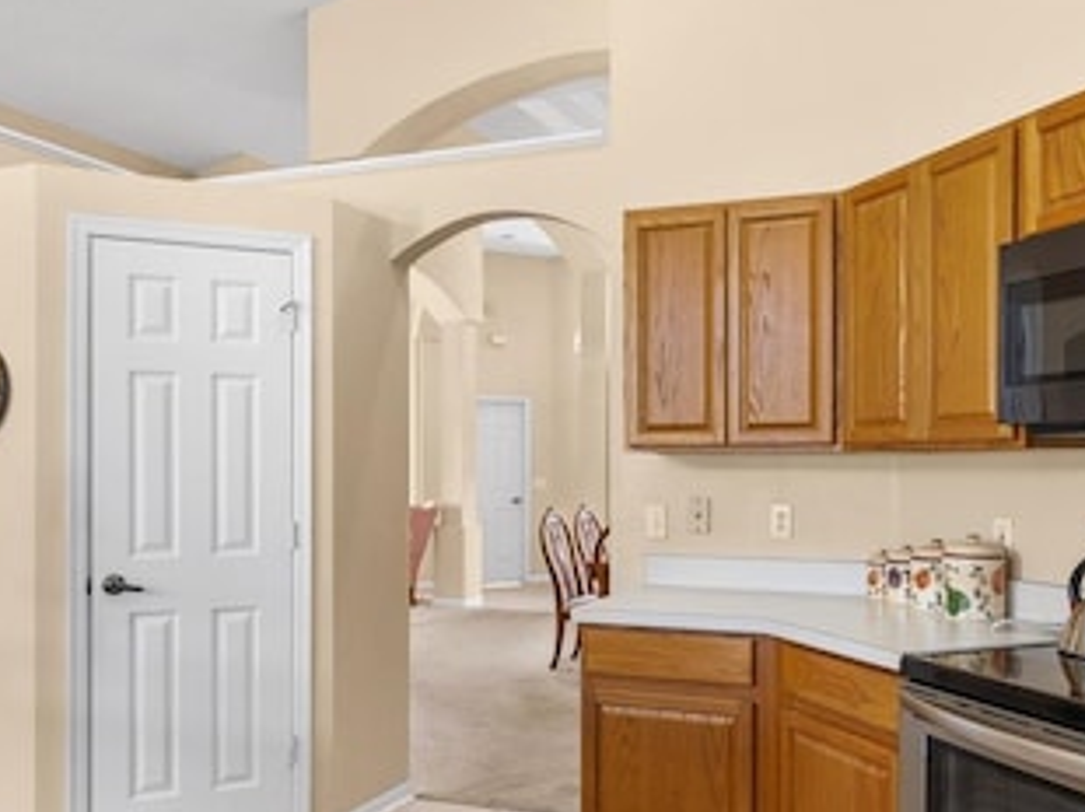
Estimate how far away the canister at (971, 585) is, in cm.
300.2
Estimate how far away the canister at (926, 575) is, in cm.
312.7
